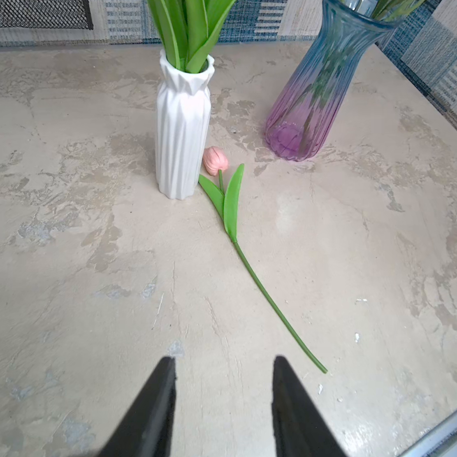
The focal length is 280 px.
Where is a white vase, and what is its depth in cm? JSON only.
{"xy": [183, 92], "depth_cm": 26.4}
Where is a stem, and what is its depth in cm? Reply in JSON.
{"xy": [240, 253], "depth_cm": 37.1}
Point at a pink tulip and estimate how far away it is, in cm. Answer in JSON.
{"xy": [216, 162], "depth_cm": 42.2}
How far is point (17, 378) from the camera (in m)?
0.264
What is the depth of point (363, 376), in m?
0.329
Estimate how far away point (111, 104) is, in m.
0.466
